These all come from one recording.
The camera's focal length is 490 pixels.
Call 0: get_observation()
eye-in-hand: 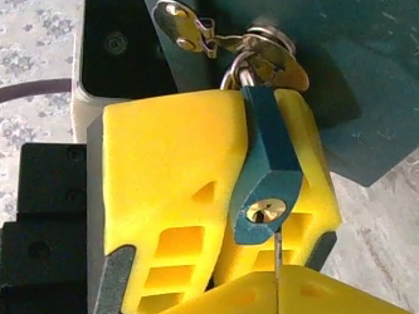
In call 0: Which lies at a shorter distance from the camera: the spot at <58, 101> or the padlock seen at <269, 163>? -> the padlock seen at <269, 163>
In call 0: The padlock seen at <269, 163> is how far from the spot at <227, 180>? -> approx. 1.2 cm
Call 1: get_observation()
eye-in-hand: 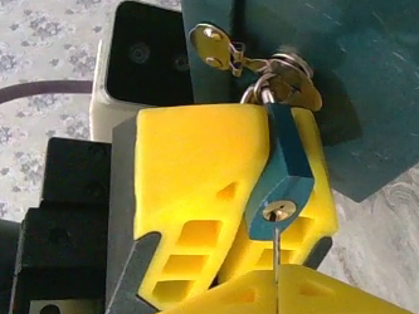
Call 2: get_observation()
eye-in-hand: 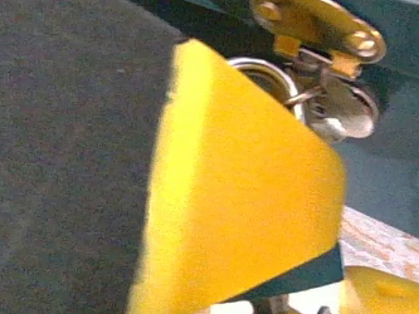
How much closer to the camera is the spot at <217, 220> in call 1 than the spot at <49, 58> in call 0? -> 68.8 cm
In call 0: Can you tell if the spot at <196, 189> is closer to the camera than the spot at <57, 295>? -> yes
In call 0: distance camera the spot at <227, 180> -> approx. 10.1 cm
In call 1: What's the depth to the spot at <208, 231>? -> approx. 11.6 cm
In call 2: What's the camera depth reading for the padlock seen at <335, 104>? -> approx. 9.4 cm
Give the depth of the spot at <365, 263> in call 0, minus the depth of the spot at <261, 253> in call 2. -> 34.3 cm
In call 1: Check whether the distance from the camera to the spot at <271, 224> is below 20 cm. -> yes
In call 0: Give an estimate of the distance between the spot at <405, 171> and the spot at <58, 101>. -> approx. 62.3 cm
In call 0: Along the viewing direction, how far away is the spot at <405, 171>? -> approx. 30.1 cm
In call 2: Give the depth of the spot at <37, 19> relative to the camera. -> approx. 5.5 cm
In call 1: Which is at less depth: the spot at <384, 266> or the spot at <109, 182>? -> the spot at <109, 182>
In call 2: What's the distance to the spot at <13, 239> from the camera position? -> approx. 5.4 cm
